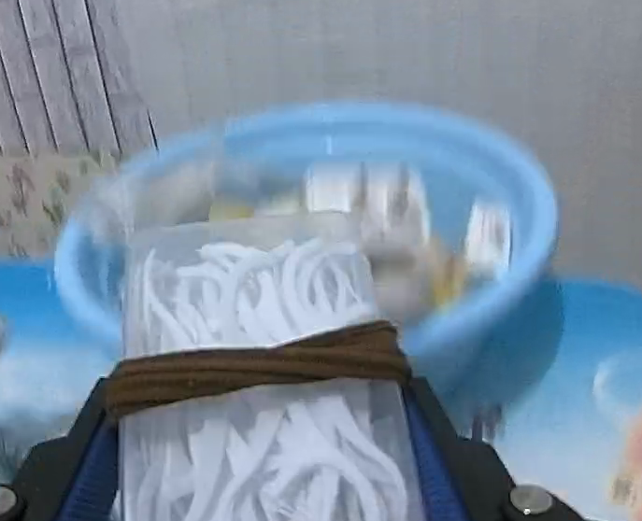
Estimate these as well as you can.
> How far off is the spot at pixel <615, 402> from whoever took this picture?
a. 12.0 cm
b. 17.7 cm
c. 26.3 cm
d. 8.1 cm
c
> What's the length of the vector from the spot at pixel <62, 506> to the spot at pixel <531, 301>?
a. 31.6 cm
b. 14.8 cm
a
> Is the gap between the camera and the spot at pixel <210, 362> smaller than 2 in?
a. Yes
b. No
b
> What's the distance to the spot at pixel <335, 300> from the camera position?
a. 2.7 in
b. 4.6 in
b
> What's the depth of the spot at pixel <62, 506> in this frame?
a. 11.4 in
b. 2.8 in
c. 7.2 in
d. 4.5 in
b
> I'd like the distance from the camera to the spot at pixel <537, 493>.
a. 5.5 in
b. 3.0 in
b
